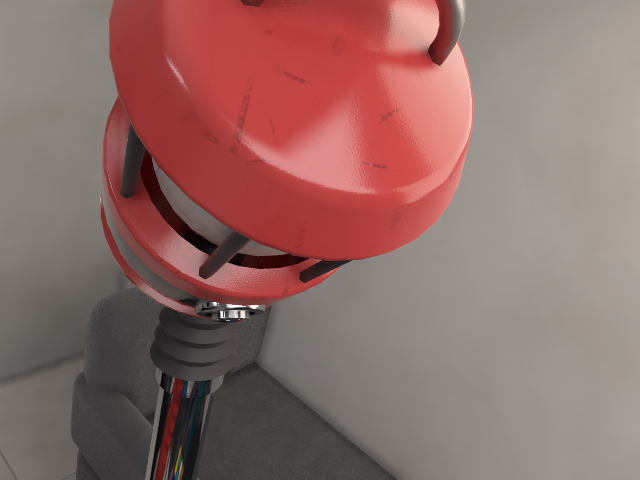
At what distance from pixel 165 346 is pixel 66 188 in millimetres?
1795

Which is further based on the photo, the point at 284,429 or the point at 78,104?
the point at 78,104

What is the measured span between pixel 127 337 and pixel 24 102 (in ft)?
3.376

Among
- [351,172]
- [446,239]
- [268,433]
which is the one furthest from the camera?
[268,433]

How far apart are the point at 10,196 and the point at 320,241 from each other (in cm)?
195.1

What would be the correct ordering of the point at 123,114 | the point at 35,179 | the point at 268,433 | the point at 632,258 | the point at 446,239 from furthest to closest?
the point at 35,179
the point at 268,433
the point at 446,239
the point at 632,258
the point at 123,114

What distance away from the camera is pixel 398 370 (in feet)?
4.368

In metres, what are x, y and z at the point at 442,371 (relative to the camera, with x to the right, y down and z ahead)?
(0.343, 0.368, 1.243)

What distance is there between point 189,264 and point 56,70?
179.2 cm

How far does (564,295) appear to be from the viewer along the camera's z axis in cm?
102.5

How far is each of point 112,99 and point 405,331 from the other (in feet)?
4.911

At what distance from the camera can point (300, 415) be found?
1.528 m

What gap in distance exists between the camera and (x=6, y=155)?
1.630 meters

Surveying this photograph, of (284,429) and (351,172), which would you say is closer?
(351,172)

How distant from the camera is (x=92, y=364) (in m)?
1.211

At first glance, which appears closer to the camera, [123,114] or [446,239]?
[123,114]

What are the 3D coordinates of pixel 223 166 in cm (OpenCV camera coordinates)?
(-3.1, -2.3, 14.1)

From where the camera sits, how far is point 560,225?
39.69 inches

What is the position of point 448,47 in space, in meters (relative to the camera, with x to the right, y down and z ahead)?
(0.049, -0.073, 0.169)

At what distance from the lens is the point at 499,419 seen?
45.80 inches

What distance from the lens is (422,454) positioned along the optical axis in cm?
132.4

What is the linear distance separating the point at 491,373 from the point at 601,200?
1.653ft

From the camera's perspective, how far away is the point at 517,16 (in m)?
0.998
